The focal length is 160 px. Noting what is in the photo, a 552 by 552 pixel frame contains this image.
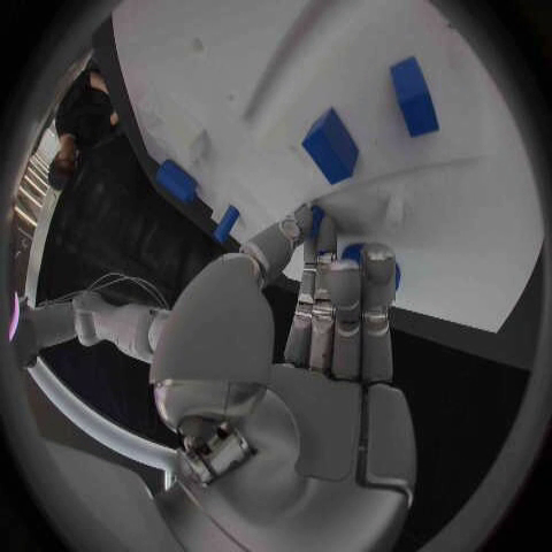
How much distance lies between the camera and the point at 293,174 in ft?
0.319

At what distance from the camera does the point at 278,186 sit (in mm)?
120

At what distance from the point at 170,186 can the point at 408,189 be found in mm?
263

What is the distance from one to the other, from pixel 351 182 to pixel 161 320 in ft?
1.216

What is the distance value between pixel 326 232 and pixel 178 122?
0.477 feet

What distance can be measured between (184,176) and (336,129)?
0.220 metres

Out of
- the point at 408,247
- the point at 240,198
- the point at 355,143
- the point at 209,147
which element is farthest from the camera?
the point at 240,198

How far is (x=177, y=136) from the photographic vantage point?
98 millimetres

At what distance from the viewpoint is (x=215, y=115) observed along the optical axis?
3.37 inches

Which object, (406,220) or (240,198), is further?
(240,198)

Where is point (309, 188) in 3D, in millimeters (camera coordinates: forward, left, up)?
(99, -22, 49)

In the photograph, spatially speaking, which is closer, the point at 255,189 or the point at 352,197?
the point at 352,197

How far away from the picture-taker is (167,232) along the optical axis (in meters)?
0.554

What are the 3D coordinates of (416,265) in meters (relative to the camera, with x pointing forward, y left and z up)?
(0.093, -0.110, 0.007)

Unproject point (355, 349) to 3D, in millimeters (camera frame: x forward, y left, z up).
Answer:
(74, -42, -31)

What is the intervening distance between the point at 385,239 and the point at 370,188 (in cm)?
4.1

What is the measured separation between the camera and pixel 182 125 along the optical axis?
0.307ft

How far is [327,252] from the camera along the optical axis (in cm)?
10.9

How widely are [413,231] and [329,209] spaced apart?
0.206 ft

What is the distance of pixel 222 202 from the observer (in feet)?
0.601

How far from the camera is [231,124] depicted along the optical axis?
88mm

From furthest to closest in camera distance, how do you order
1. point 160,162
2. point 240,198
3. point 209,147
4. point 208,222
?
point 208,222 → point 160,162 → point 240,198 → point 209,147
